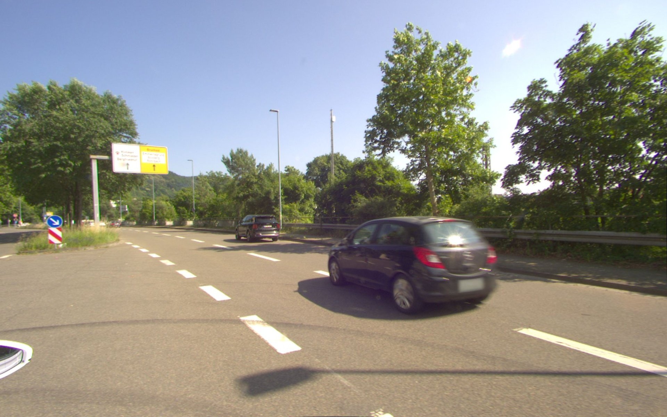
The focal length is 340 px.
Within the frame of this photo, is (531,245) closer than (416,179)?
Yes

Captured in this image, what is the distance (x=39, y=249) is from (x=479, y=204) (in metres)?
19.9

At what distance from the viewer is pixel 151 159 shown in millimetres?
28882

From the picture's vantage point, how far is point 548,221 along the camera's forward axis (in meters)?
10.8

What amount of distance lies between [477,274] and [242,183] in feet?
133

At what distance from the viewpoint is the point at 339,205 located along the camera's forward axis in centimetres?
2233

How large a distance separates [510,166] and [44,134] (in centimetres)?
3253

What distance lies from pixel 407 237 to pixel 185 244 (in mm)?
17038

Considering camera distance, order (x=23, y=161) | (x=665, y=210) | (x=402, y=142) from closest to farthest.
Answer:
(x=665, y=210)
(x=402, y=142)
(x=23, y=161)

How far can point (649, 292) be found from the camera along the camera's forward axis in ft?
21.1

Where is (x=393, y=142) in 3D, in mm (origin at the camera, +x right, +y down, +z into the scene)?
(3148, -3645, 17953)

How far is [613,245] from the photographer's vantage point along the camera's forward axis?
31.4 ft

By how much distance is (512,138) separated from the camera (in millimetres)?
11967

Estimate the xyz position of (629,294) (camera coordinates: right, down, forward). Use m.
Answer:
(5.67, 1.46, 6.54)

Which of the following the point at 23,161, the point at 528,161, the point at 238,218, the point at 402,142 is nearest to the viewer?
the point at 528,161

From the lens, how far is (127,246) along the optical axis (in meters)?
18.2

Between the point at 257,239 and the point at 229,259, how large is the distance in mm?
10927

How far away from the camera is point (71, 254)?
1429 centimetres

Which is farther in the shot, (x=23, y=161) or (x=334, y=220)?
(x=23, y=161)

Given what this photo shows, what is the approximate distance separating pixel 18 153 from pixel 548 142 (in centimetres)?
3466

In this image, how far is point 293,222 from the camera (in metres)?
30.0

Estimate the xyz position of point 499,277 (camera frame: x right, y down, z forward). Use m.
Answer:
(2.36, 0.86, 4.88)
